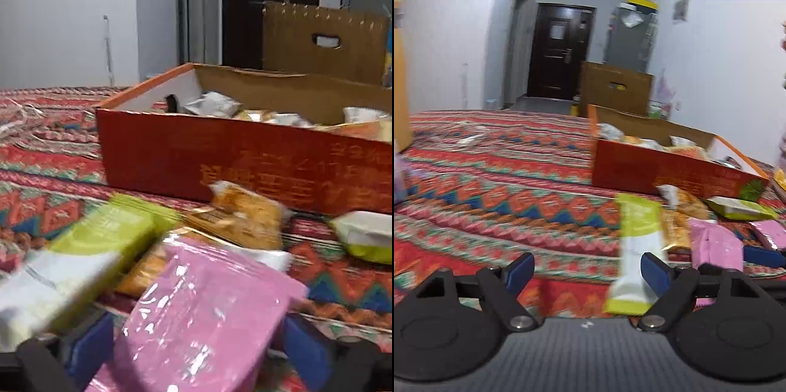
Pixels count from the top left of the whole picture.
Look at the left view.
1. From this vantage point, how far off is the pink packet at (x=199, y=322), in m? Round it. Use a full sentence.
Along the camera's viewing axis, the pink packet at (x=199, y=322) is 0.14m out.
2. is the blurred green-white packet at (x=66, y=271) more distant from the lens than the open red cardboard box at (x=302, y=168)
no
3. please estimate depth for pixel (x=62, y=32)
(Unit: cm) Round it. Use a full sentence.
The range from the camera to pixel (x=62, y=32) is 275cm.
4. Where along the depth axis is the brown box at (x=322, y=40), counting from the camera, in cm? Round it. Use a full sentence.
The brown box at (x=322, y=40) lies at roughly 107cm from the camera.
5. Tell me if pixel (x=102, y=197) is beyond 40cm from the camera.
no
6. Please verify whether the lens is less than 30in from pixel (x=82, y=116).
yes
